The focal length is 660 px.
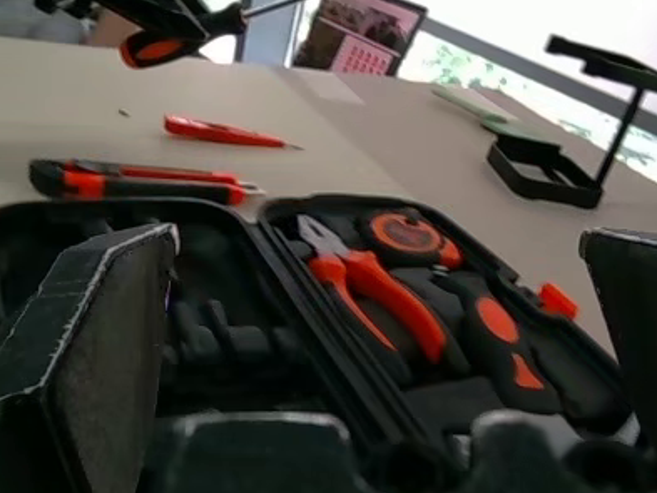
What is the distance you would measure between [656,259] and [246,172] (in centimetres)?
45.1

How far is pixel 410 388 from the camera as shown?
0.978 feet

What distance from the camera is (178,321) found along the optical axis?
0.30 m

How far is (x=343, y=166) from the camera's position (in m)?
0.59

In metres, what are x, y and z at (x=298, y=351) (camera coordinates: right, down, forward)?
(-0.013, 0.046, 0.296)

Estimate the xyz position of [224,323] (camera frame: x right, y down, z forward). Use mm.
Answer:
(-47, 35, 303)

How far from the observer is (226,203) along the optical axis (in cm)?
45.7

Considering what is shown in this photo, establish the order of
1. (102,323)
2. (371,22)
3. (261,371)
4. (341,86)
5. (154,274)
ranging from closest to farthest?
(102,323) < (154,274) < (261,371) < (341,86) < (371,22)

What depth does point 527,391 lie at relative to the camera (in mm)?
301

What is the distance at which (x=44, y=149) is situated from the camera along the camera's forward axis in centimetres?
45.0

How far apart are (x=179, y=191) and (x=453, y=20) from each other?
0.83m

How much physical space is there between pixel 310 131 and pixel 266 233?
298 mm

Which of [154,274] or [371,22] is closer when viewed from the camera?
[154,274]

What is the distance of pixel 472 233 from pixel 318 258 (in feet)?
0.67

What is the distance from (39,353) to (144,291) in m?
0.03

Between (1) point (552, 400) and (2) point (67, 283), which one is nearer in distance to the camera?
(2) point (67, 283)

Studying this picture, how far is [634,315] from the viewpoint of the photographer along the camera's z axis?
8.6 cm

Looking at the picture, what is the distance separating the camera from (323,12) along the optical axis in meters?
1.20

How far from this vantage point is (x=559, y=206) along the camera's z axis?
2.071 ft

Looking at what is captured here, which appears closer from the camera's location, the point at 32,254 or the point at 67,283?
the point at 67,283

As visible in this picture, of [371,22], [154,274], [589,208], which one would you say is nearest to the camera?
[154,274]

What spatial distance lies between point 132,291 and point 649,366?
0.07 meters

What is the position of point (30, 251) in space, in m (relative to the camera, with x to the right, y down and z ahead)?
(-0.150, 0.002, 0.334)
